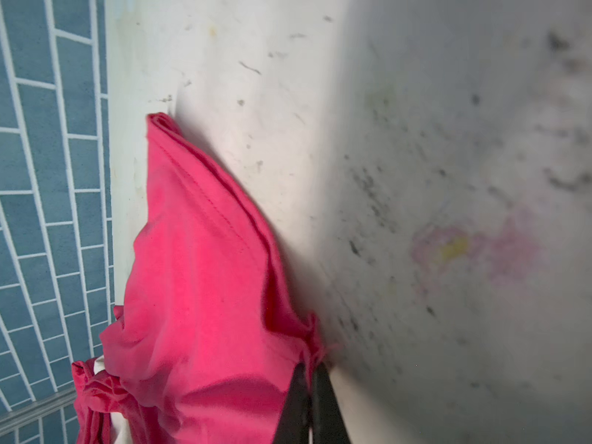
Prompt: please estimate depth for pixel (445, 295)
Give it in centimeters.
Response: That's 6.5 centimeters.

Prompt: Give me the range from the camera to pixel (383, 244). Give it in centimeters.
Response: Roughly 7.7 centimeters from the viewpoint.

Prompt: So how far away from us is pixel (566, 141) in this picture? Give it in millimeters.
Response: The depth is 47 millimeters.

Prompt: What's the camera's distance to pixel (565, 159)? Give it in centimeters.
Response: Looks like 4.7 centimeters.

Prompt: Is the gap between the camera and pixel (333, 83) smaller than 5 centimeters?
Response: no

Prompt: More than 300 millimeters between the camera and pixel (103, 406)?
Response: yes

